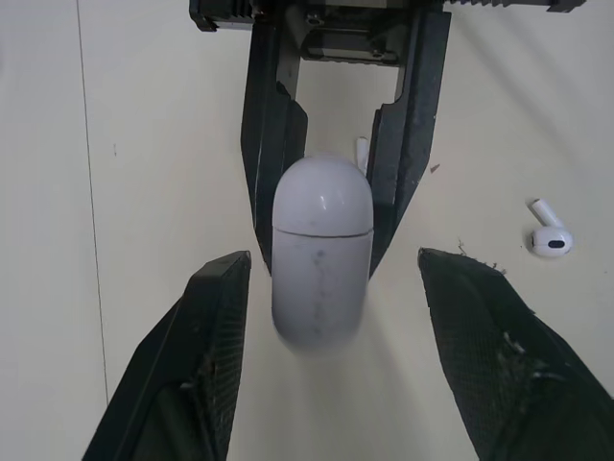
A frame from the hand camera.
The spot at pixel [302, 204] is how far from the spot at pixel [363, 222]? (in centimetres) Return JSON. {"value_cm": 1.4}
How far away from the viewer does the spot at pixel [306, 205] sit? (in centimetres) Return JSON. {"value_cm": 8.2}
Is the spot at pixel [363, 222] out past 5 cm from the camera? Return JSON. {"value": true}
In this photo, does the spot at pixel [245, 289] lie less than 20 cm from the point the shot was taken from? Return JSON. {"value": true}
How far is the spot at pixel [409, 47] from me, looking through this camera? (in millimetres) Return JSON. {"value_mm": 98}
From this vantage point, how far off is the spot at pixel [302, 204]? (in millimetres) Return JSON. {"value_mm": 82}
